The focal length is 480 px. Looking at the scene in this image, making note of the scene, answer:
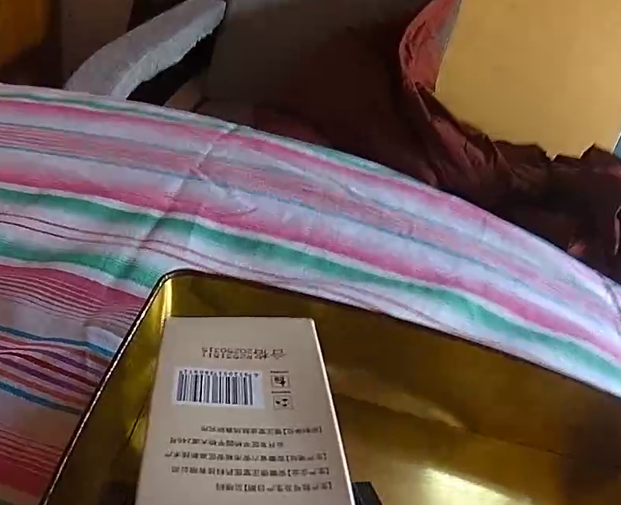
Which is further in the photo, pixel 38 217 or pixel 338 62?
pixel 338 62

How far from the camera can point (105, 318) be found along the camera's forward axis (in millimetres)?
209

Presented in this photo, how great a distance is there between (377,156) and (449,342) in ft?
1.468

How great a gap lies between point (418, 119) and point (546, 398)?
450 millimetres

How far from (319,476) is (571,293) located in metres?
0.315

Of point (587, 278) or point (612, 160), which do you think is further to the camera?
point (612, 160)

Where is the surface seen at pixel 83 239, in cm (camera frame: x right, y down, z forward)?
(-12.2, -1.1, 24.4)

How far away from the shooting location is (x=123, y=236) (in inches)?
9.93

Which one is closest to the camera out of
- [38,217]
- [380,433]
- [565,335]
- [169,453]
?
[169,453]

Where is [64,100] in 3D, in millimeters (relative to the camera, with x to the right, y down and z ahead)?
(-201, -141, 364)

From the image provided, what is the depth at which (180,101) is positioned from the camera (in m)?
0.867

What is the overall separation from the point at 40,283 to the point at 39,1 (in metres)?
1.051

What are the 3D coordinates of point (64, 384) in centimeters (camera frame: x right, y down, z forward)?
(-10.3, 5.2, 17.8)

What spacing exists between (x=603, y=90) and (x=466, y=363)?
2.760 ft

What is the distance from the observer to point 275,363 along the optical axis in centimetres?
12.8

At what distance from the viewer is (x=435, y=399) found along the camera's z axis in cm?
20.6

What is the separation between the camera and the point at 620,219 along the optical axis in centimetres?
53.2

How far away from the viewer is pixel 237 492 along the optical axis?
91mm

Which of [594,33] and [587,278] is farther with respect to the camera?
[594,33]

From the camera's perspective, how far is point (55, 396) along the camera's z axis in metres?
0.172

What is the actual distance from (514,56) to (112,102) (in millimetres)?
698

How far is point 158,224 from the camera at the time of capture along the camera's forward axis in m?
0.266

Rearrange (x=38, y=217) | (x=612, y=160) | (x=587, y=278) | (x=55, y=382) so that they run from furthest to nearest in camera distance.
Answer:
(x=612, y=160)
(x=587, y=278)
(x=38, y=217)
(x=55, y=382)
